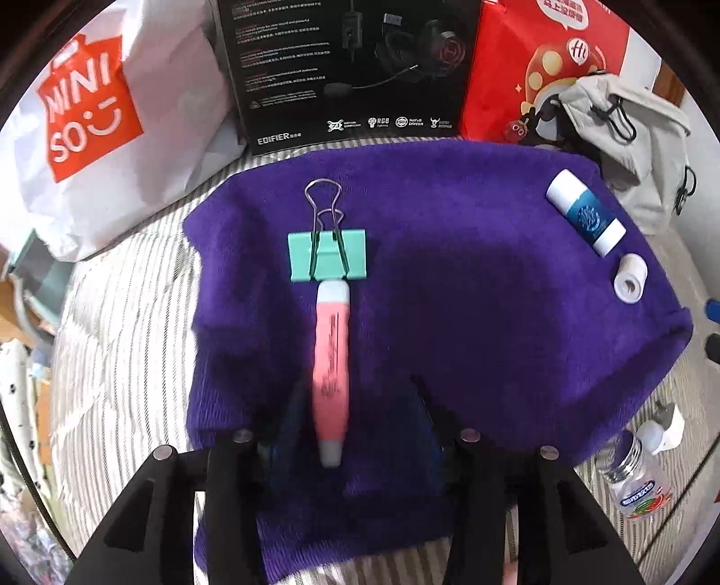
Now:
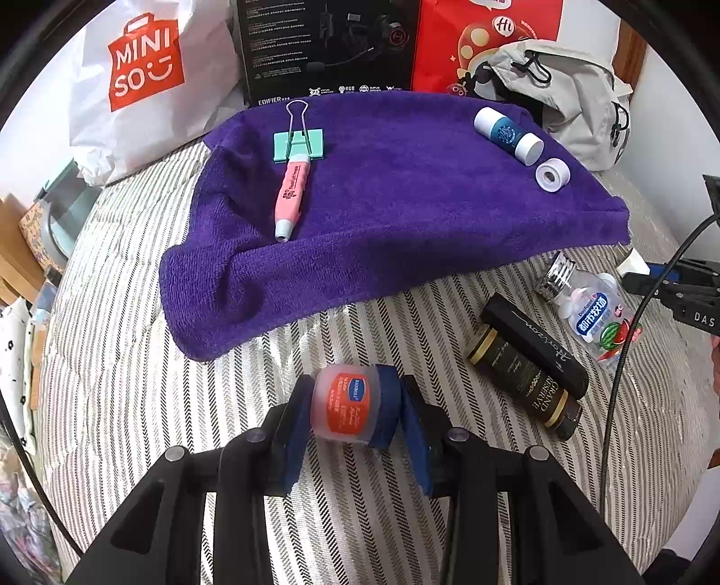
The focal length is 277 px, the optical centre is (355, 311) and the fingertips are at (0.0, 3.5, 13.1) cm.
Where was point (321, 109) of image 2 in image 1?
[358, 173]
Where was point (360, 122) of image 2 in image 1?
[410, 192]
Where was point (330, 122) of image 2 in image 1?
[369, 192]
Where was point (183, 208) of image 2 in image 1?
[173, 336]
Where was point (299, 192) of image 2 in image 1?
[344, 378]
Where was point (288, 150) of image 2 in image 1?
[312, 264]
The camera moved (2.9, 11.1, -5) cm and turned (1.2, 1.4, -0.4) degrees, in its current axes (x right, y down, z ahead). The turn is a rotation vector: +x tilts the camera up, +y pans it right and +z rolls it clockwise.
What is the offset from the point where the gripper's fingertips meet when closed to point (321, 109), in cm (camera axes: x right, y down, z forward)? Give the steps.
In image 1: (358, 173)
Lens distortion: too large to triangulate
Depth by eye ≈ 21.6 cm
Right of the camera ≈ -3.3 cm
Down from the camera ≈ -19.8 cm
From the fingertips = (right, down, depth) − fingertips = (-3.3, -19.8, 21.6) − (0.0, 3.5, 13.1) = (-3.3, -23.3, 8.5) cm
Between the fingers? no
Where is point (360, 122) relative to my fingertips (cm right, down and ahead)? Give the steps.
In image 1: (410, 192)
Lens distortion: too large to triangulate
Depth by eye ≈ 23.0 cm
Right of the camera ≈ 0.5 cm
Down from the camera ≈ -19.0 cm
From the fingertips = (right, down, depth) − fingertips = (0.5, -19.0, 23.0) − (0.0, 3.5, 13.1) = (0.5, -22.5, 9.9) cm
Between the fingers? no
